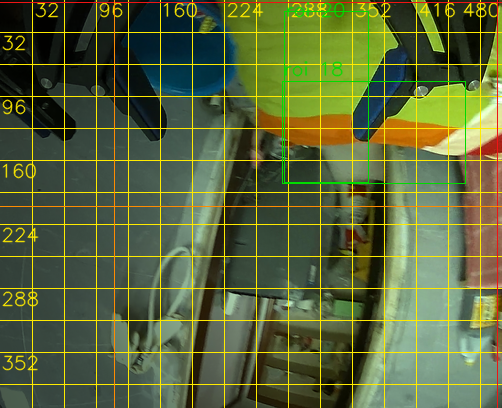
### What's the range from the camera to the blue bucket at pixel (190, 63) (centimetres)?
44.9 centimetres

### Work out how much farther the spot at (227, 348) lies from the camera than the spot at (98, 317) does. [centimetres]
79.3 centimetres

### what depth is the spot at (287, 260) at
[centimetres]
106.2 centimetres

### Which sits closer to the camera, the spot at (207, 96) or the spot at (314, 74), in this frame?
the spot at (314, 74)

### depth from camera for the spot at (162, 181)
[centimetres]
81.9 centimetres

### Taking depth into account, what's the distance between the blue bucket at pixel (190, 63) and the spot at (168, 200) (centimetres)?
55.3 centimetres

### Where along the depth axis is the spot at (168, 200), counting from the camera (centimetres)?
85.3 centimetres

